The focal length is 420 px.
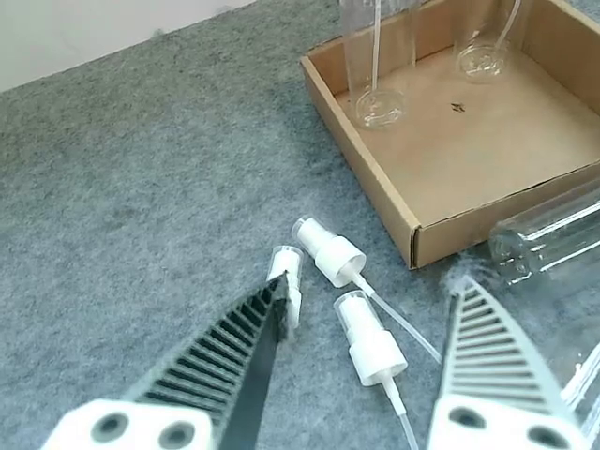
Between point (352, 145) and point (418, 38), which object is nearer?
point (352, 145)

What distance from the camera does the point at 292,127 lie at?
0.318 m

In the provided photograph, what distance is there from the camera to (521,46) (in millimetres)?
299

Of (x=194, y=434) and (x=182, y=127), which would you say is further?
(x=182, y=127)

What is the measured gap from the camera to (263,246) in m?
0.262

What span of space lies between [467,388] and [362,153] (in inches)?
6.44

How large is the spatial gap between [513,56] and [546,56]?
3.0 cm

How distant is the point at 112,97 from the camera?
385 millimetres

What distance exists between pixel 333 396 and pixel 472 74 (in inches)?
9.58

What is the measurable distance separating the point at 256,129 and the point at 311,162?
60mm

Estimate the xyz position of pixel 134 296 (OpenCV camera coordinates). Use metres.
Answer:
(-0.100, 0.045, 0.259)

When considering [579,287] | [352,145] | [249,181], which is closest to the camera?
[579,287]

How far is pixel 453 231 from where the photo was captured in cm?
20.6

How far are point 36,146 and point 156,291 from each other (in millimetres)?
203

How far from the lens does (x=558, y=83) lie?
280 mm

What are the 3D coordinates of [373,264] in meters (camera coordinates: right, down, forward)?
(0.043, 0.024, 0.239)

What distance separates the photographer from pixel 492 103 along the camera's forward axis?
0.289m

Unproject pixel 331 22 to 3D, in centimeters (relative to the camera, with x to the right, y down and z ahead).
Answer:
(3.0, -18.2, 38.7)

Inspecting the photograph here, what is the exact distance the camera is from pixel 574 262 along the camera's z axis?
19.2 centimetres

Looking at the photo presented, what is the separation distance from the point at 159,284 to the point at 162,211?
5.8 centimetres

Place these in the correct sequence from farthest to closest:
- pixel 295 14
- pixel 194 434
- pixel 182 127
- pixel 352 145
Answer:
pixel 295 14 > pixel 182 127 > pixel 352 145 > pixel 194 434

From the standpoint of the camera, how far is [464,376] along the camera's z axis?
0.091 m

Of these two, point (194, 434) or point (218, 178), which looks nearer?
point (194, 434)
